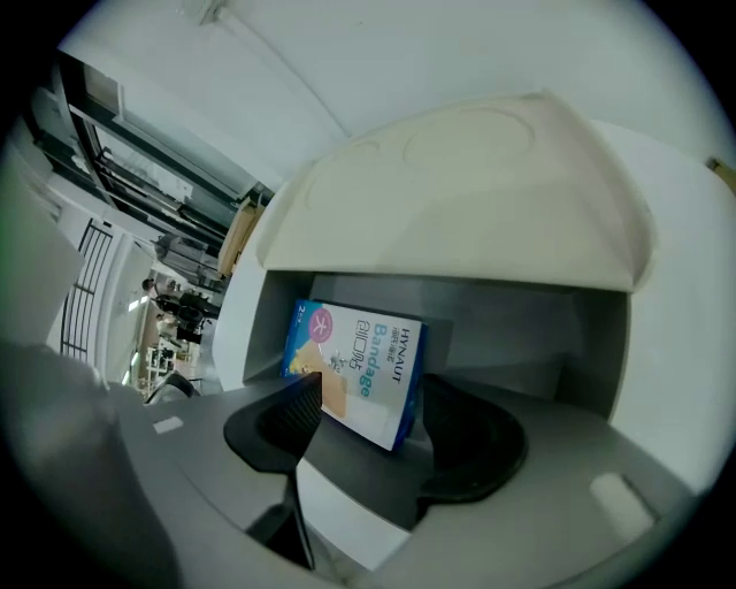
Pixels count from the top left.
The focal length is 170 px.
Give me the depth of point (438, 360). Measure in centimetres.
9.1 cm
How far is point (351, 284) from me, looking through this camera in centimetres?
15.0 cm
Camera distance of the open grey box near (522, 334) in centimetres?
6.8 cm
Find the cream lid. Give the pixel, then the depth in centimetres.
(460, 196), 6.5 cm
